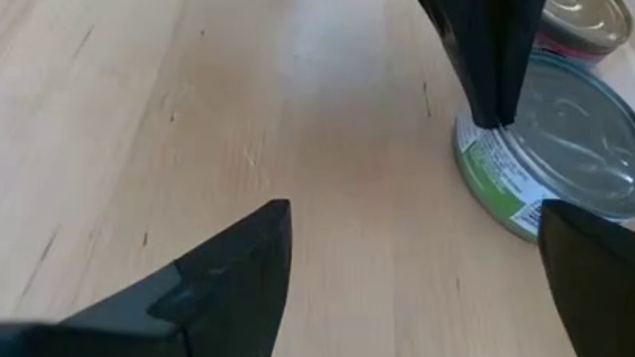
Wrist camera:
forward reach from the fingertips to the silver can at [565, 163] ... 0.084 m
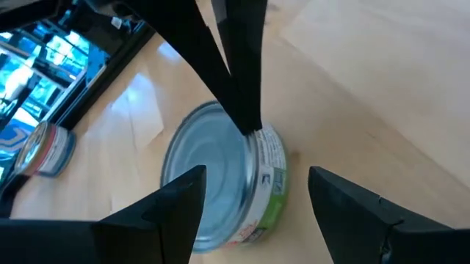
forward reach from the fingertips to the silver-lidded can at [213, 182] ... 0.015 m
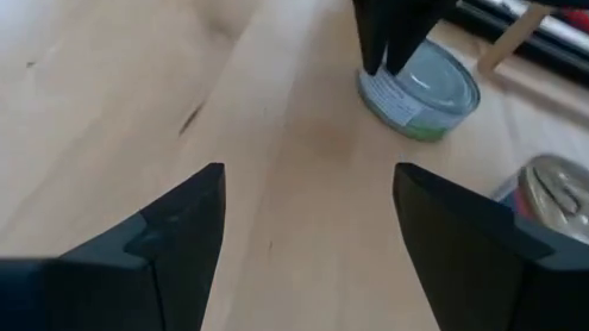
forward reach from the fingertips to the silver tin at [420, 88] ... 0.157 m
